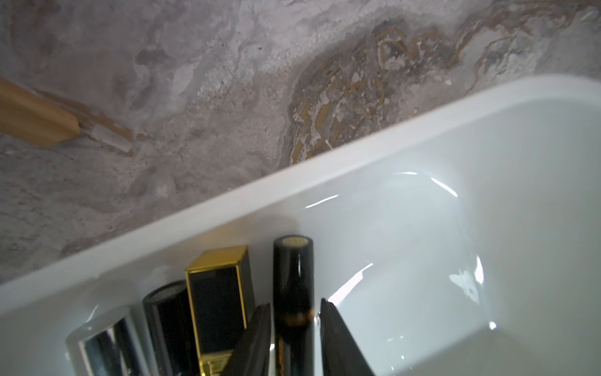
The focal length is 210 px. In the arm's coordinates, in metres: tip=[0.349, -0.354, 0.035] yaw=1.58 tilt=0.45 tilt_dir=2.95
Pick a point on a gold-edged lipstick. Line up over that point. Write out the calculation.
Gold-edged lipstick: pixel (216, 293)
Going straight down, the gripper lands at: (295, 311)
Error right in the picture ≈ -0.033 m
Error up in the picture ≈ 0.011 m
Picture right, in the arm's axes = (cos(yaw), sin(yaw)) = (cos(1.58), sin(1.58)) = (-0.009, 1.000)
Picture up, in the arm's axes = (-sin(yaw), cos(yaw)) = (-1.000, -0.009)
Move = error right · picture right + error up · picture up = -0.033 · (-0.009, 1.000) + 0.011 · (-1.000, -0.009) = (-0.011, -0.033) m
Goal = tip + move = (0.349, -0.354) + (-0.011, -0.033) = (0.338, -0.387) m
Distance to move = √((-0.011)² + (-0.033)²) = 0.035 m
Lined up to begin with (within 0.02 m)? 0.035 ≥ 0.02, so no
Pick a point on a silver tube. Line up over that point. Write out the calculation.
Silver tube: pixel (104, 338)
Going straight down, the gripper lands at: (295, 311)
Error right in the picture ≈ -0.082 m
Error up in the picture ≈ -0.008 m
Picture right, in the arm's axes = (cos(yaw), sin(yaw)) = (cos(1.58), sin(1.58)) = (-0.009, 1.000)
Picture up, in the arm's axes = (-sin(yaw), cos(yaw)) = (-1.000, -0.009)
Move = error right · picture right + error up · picture up = -0.082 · (-0.009, 1.000) + (-0.008) · (-1.000, -0.009) = (0.009, -0.082) m
Goal = tip + move = (0.349, -0.354) + (0.009, -0.082) = (0.358, -0.436) m
Distance to move = √(0.009² + (-0.082)²) = 0.082 m
Lined up to begin with (within 0.02 m)? 0.082 ≥ 0.02, so no
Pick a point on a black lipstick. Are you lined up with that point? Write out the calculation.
Black lipstick: pixel (293, 270)
Going straight down, the gripper lands at: (295, 311)
Error right in the picture ≈ -0.001 m
Error up in the picture ≈ 0.019 m
Picture right, in the arm's axes = (cos(yaw), sin(yaw)) = (cos(1.58), sin(1.58)) = (-0.009, 1.000)
Picture up, in the arm's axes = (-sin(yaw), cos(yaw)) = (-1.000, -0.009)
Move = error right · picture right + error up · picture up = -0.001 · (-0.009, 1.000) + 0.019 · (-1.000, -0.009) = (-0.019, -0.001) m
Goal = tip + move = (0.349, -0.354) + (-0.019, -0.001) = (0.330, -0.355) m
Distance to move = √((-0.019)² + (-0.001)²) = 0.019 m
Lined up (within 0.02 m)? 0.019 < 0.02, so yes
